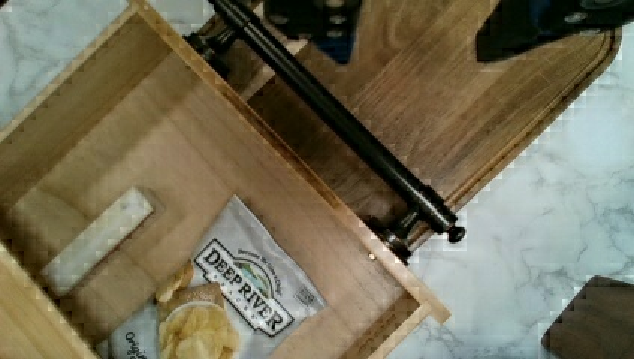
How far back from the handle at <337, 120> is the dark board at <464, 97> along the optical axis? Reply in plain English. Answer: The depth of the dark board at <464, 97> exceeds that of the handle at <337, 120> by 6.2 cm.
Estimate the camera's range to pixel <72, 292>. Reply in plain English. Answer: The distance between the camera and pixel <72, 292> comes out to 44.7 cm.
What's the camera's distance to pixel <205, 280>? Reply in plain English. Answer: The image puts pixel <205, 280> at a depth of 41.0 cm.
